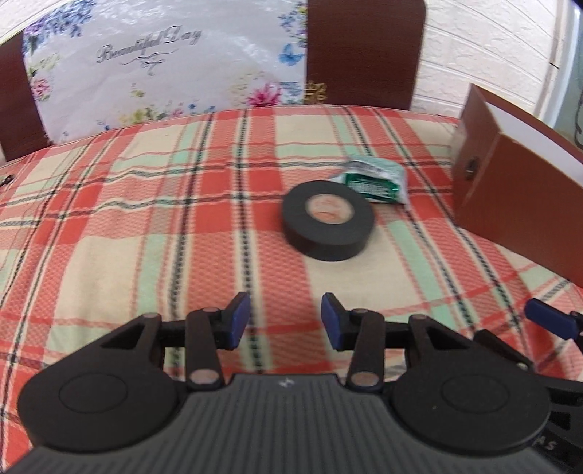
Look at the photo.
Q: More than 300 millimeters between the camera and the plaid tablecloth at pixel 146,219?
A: No.
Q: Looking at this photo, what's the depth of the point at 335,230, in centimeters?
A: 19.3 centimeters.
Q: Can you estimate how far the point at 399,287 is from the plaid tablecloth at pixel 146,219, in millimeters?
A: 209 millimeters.
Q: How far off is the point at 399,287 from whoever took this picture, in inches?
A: 7.1 inches.
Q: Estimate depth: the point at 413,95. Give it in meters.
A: 0.403 meters.
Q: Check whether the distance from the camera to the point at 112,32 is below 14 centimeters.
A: No.
